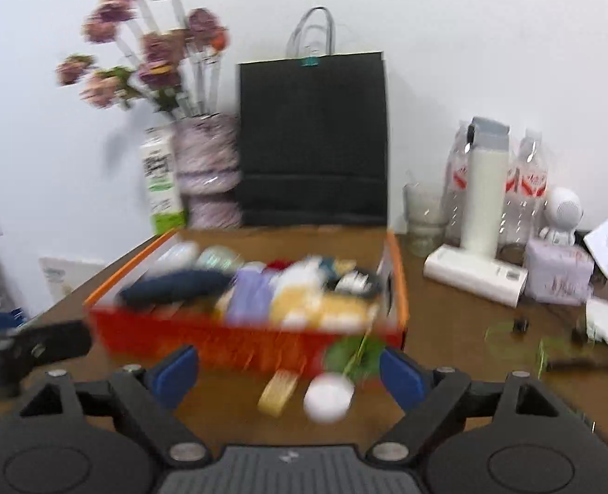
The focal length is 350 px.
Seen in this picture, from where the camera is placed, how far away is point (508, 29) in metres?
0.445

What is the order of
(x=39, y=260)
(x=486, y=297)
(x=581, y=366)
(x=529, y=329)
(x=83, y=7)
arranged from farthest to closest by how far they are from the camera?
(x=39, y=260) > (x=83, y=7) > (x=486, y=297) > (x=529, y=329) > (x=581, y=366)

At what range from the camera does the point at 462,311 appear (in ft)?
1.313

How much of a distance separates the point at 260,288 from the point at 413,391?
0.313 m

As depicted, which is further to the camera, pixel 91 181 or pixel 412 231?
pixel 91 181

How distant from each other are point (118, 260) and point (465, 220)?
0.615 meters

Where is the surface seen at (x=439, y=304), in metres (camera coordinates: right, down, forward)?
(0.175, 0.071, 0.416)

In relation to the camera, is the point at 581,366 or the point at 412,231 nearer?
the point at 581,366

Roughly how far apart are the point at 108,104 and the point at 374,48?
0.479 metres

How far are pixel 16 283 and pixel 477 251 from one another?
181.0cm

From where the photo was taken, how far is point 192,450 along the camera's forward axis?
53mm

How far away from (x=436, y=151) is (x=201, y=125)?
420 millimetres

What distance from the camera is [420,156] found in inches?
23.39

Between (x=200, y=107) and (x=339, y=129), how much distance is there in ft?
0.809

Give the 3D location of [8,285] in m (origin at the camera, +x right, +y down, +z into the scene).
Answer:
(-1.497, 0.168, 1.265)

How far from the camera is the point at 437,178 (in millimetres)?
601

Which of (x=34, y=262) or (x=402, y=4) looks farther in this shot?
(x=34, y=262)

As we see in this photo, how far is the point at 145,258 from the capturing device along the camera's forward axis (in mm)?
432

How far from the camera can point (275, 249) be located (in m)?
0.503

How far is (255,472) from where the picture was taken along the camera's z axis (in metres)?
0.048

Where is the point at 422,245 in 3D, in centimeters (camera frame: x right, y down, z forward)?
(19.5, -0.5, 54.7)

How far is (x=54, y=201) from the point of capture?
3.023 ft

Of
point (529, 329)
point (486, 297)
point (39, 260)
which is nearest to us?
point (529, 329)
